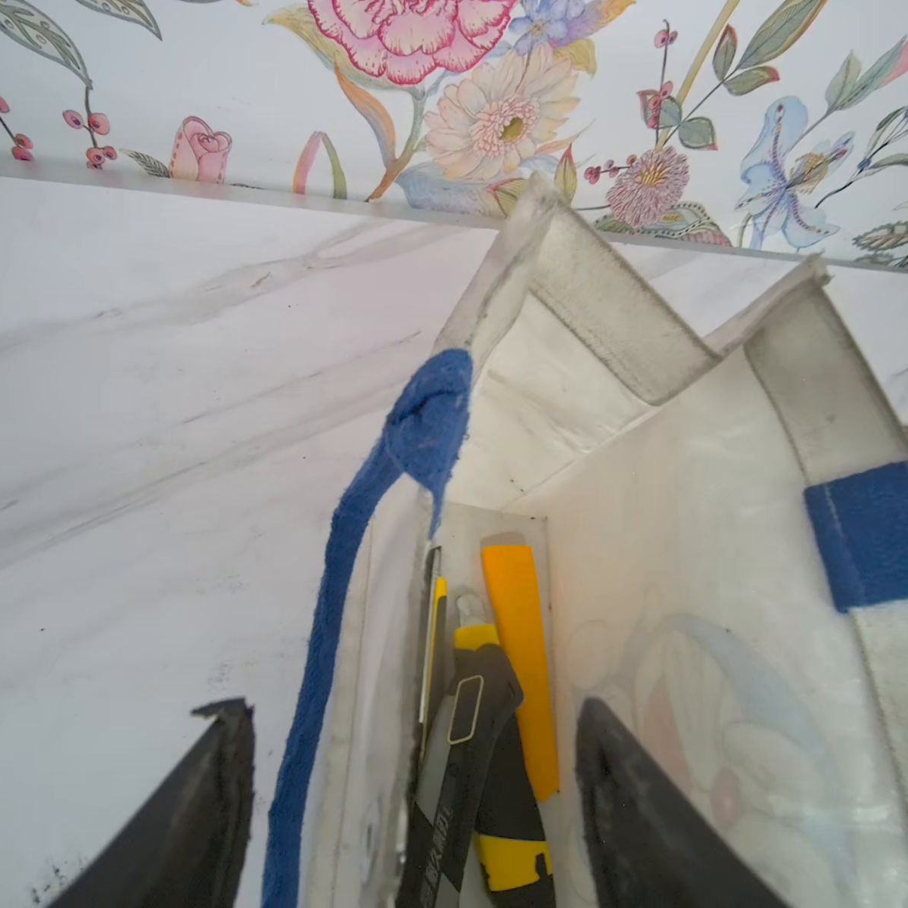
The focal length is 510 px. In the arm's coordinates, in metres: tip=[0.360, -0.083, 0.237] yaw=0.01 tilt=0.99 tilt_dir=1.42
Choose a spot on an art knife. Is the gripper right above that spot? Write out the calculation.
Art knife: pixel (474, 708)
Spot straight below the gripper: (326, 737)
Error right in the image ≈ 0.069 m
Error up in the image ≈ 0.011 m
Image right, in the arm's axes = (cos(yaw), sin(yaw)) = (cos(0.01), sin(0.01)) = (1.000, 0.010)
Image up, in the arm's axes = (-sin(yaw), cos(yaw)) = (-0.010, 1.000)
Move = error right × image right + error up × image up = 0.069 × (1.000, 0.010) + 0.011 × (-0.010, 1.000) = (0.069, 0.012) m
Goal = tip + move = (0.360, -0.083) + (0.069, 0.012) = (0.429, -0.071) m
Length of the move = √(0.069² + 0.012²) = 0.070 m
Lined up (within 0.02 m)? 0.070 ≥ 0.02, so no
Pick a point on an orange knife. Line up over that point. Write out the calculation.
Orange knife: pixel (520, 629)
Spot straight below the gripper: (326, 737)
Error right in the image ≈ 0.109 m
Error up in the image ≈ 0.052 m
Image right, in the arm's axes = (cos(yaw), sin(yaw)) = (cos(0.01), sin(0.01)) = (1.000, 0.010)
Image up, in the arm's axes = (-sin(yaw), cos(yaw)) = (-0.010, 1.000)
Move = error right × image right + error up × image up = 0.109 × (1.000, 0.010) + 0.052 × (-0.010, 1.000) = (0.108, 0.053) m
Goal = tip + move = (0.360, -0.083) + (0.108, 0.053) = (0.468, -0.030) m
Length of the move = √(0.108² + 0.053²) = 0.120 m
Lined up to begin with (within 0.02 m)? 0.120 ≥ 0.02, so no
